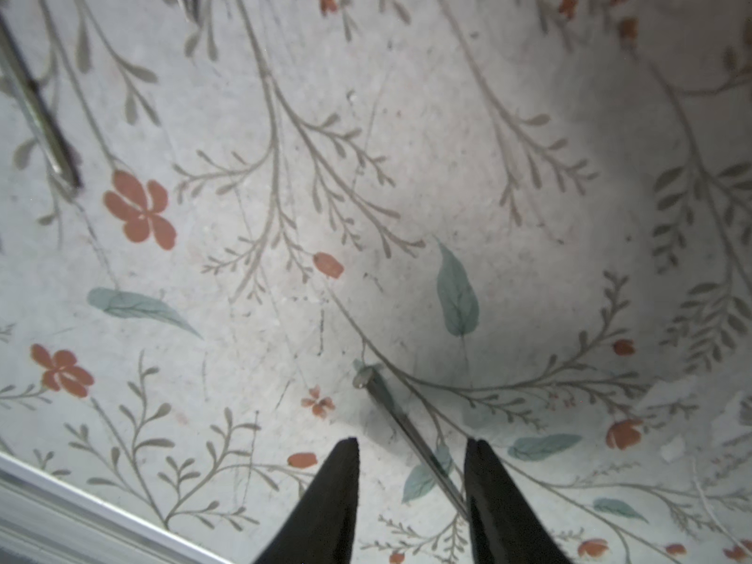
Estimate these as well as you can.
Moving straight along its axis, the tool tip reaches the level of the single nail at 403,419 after 0.01 metres.
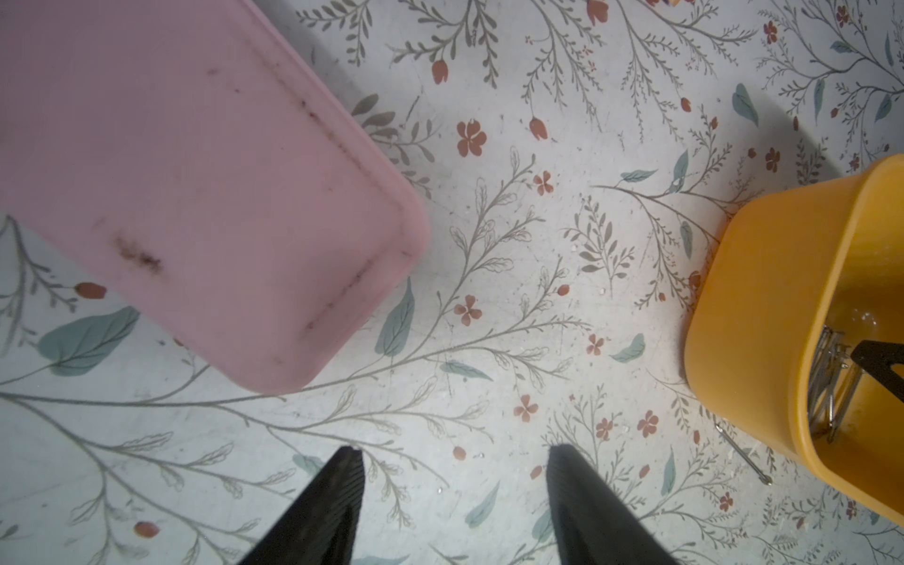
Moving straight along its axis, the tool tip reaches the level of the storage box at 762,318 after 0.08 metres.
